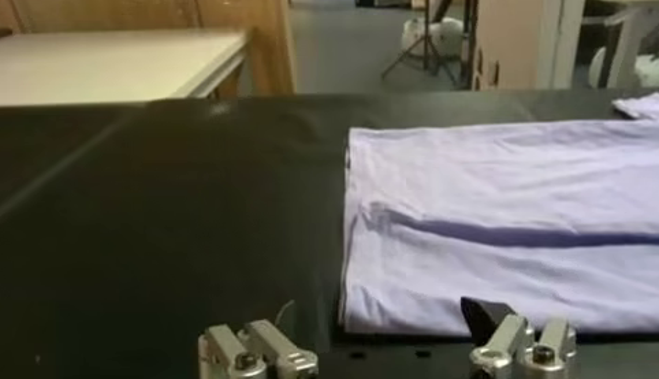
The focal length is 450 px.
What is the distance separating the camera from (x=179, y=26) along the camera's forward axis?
137.6 cm

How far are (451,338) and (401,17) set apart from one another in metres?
5.53

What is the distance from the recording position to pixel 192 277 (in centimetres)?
32.5

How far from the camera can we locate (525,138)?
45.8 cm

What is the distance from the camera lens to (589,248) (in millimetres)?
300

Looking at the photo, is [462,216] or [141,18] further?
[141,18]

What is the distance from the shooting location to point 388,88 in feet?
10.47

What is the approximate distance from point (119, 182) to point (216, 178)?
0.10m

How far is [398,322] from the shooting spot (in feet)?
0.84

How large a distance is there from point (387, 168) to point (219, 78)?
2.015 feet

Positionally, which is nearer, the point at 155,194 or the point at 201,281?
the point at 201,281

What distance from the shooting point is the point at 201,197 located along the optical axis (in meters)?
0.42

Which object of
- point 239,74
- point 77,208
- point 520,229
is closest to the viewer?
point 520,229

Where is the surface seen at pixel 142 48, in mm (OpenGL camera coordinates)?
(-399, 302, -1002)

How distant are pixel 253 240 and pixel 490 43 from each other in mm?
1565

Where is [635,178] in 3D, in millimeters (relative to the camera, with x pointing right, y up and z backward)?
(272, 10, -379)

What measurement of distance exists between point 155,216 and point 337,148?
194mm

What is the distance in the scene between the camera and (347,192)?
1.293ft

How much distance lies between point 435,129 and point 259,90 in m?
0.78

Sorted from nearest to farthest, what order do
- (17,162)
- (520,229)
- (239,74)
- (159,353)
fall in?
(159,353) < (520,229) < (17,162) < (239,74)

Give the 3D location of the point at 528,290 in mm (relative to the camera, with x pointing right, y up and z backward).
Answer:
(125, -64, -272)

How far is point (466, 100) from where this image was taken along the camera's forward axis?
1.886 feet

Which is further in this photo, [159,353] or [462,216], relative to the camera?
[462,216]
